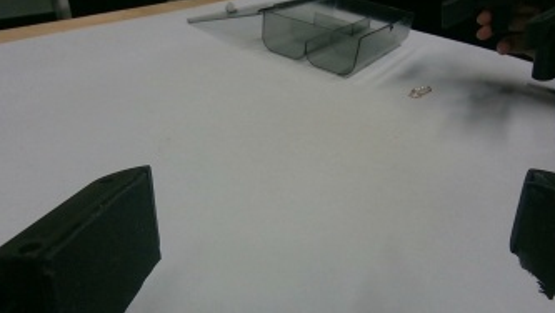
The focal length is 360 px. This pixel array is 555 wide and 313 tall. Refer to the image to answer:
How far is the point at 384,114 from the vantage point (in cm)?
33.0

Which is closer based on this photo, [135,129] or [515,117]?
[135,129]

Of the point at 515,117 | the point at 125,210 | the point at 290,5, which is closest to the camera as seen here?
the point at 125,210

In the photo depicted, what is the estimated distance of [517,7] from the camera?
361 millimetres

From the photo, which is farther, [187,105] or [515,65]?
[515,65]

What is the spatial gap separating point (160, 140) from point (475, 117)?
11.46 inches

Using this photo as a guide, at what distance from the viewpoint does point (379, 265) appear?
7.30 inches

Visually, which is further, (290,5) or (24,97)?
(290,5)

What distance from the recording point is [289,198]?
0.22 m

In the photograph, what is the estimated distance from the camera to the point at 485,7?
1.187 ft

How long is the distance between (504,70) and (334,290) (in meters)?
0.45

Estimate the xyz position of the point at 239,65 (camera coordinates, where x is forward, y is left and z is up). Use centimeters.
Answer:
(38.8, 4.0, 9.6)

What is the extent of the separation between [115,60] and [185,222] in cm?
24.0

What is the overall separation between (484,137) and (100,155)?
0.31 metres

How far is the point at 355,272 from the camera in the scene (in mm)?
181

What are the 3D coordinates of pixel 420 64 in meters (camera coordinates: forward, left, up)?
(0.457, -0.185, 0.119)

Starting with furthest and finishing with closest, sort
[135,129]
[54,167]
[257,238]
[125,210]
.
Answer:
[135,129]
[54,167]
[257,238]
[125,210]

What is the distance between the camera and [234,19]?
1.720ft

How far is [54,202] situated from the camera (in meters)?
0.20

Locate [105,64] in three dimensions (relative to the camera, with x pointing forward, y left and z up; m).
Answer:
(0.360, 0.164, 0.089)

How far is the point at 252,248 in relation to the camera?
0.618ft

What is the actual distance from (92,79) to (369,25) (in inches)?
14.03

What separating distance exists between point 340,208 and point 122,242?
0.16 meters
